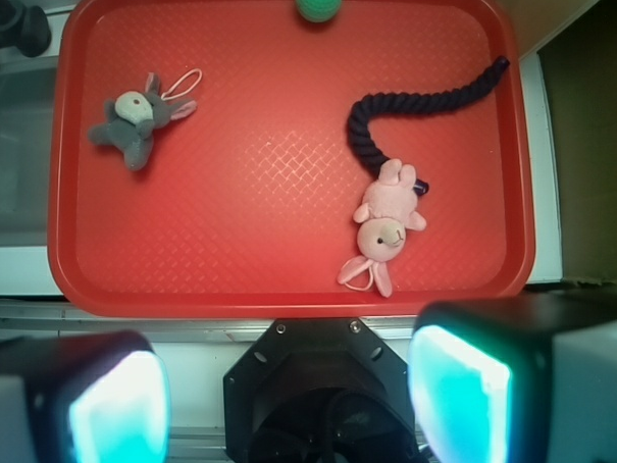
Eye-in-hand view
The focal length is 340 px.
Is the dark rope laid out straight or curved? The dark rope is curved.
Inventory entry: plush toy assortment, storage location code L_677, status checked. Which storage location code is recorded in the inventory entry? The recorded storage location code is L_677.
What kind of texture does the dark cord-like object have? Twisted, rope-like ridges
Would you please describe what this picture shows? The picture shows a robot gripper above a red tray that holds a grey plush animal, a pink plush rabbit, a dark twisted rope and a green ball.
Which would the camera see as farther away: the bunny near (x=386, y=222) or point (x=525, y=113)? Point (x=525, y=113)
